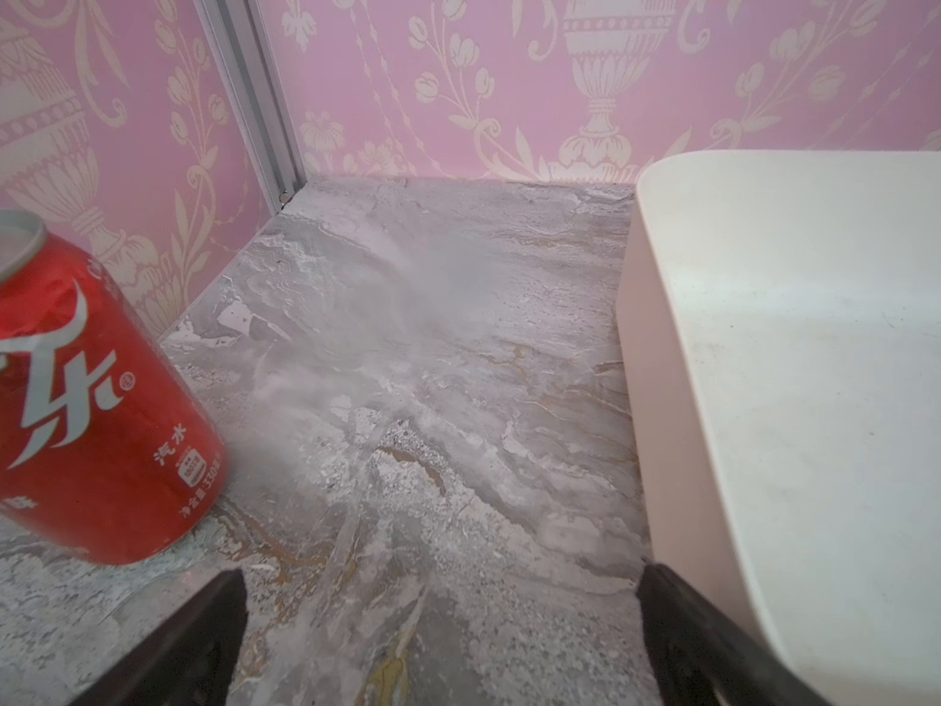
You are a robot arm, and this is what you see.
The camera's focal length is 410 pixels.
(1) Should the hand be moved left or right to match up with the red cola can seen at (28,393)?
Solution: left
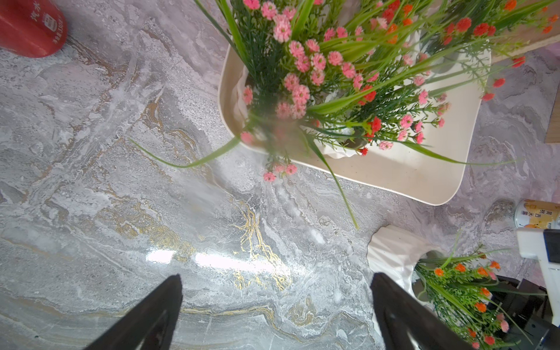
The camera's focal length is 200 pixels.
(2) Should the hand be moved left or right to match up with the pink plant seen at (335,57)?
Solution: right
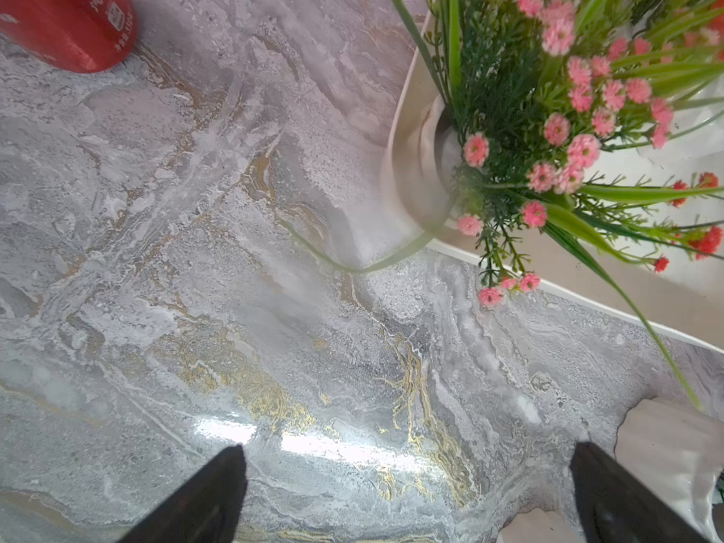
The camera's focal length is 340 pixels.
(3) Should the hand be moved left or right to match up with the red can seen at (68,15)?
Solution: left
